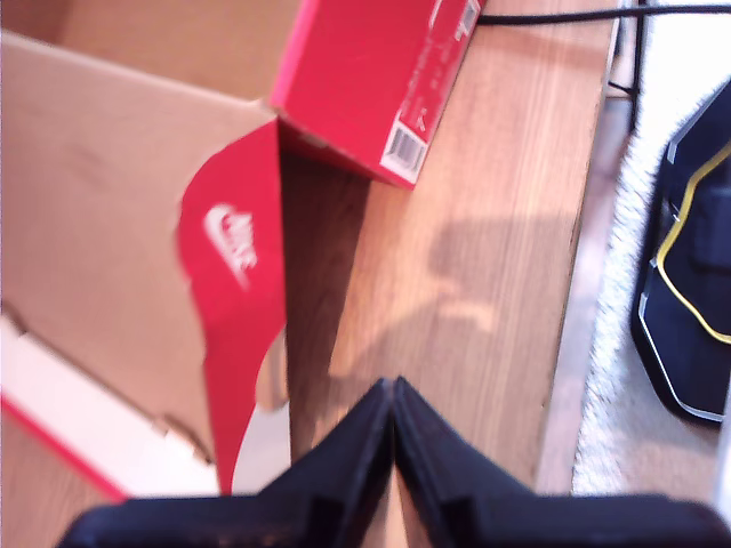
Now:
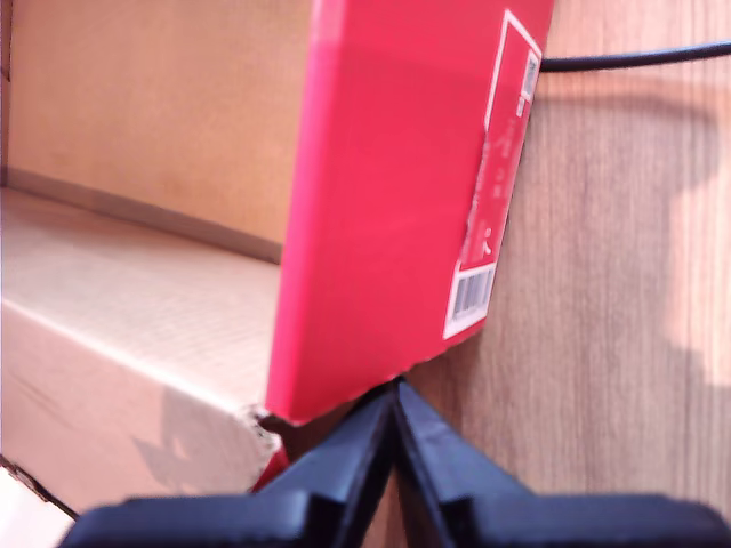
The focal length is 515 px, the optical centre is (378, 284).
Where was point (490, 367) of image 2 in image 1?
[390, 219]
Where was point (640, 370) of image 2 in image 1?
[483, 221]
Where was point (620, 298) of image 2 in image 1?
[480, 174]
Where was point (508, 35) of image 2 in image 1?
out of view
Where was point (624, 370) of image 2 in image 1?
[474, 221]
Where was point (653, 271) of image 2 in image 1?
[502, 157]
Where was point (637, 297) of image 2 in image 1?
[490, 173]
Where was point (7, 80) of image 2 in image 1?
out of view
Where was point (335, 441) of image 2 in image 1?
on the gripper
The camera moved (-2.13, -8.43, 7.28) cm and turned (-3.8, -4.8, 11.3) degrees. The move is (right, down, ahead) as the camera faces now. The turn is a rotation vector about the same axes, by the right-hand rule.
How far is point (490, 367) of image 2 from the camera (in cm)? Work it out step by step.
Same point in image 1: (390, 219)
Lens distortion: small
With the camera's turn undone = (390, 219) rotated by (3.8, 4.8, -11.3) degrees = (417, 178)
Parallax in y = 178 - 367 = -189 px
Pixels from centre = 178 - 284 = -106 px
Depth = (focal length * move down - pixels from centre * move ahead) / parallax = (515 * (-8.43) - (-106) * 7.28) / (-189) = (-4341.45 - (-771.68)) / (-189) = -3569.77 / (-189) = 18.9 cm
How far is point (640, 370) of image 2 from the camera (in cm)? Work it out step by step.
Same point in image 1: (483, 221)
Lens distortion: small
With the camera's turn undone = (483, 221) rotated by (3.8, 4.8, -11.3) degrees = (512, 160)
Parallax in y = 160 - 370 = -210 px
Pixels from centre = 160 - 284 = -124 px
Depth = (focal length * move down - pixels from centre * move ahead) / parallax = (515 * (-8.43) - (-124) * 7.28) / (-210) = (-4341.45 - (-902.72)) / (-210) = -3438.73 / (-210) = 16.4 cm
